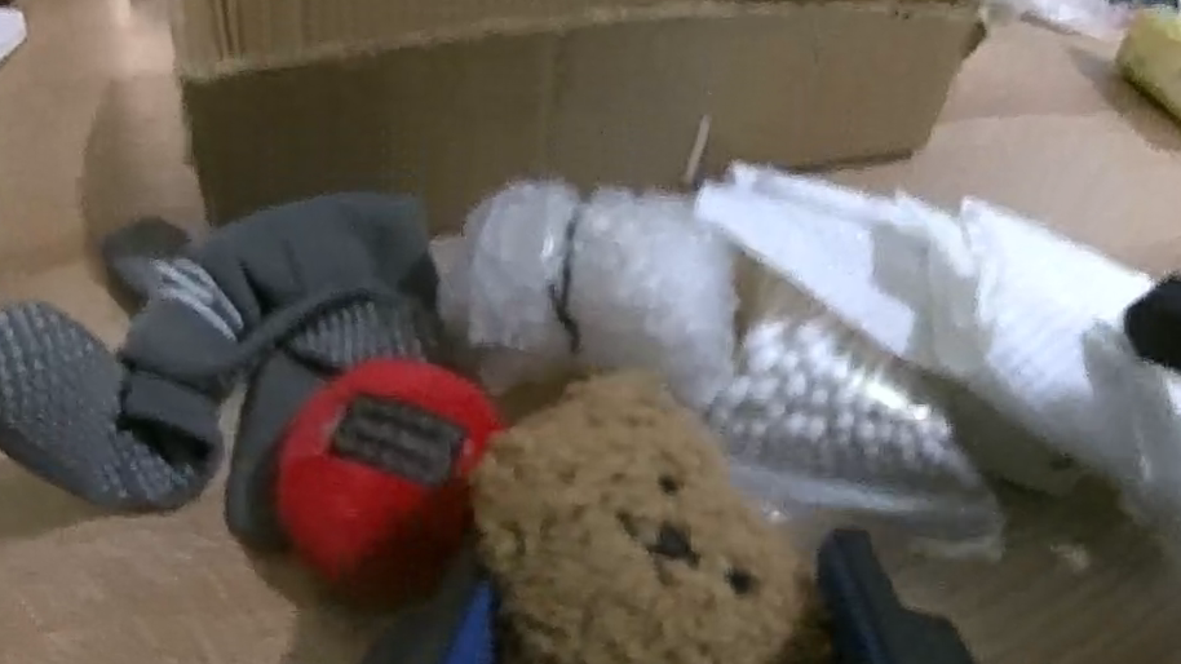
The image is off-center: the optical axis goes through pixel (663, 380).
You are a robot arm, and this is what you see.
### What is the camera-relative position of the brown teddy, in centimeters, with the axes x right, y up, z backward?
[0.0, -3.8, -10.1]

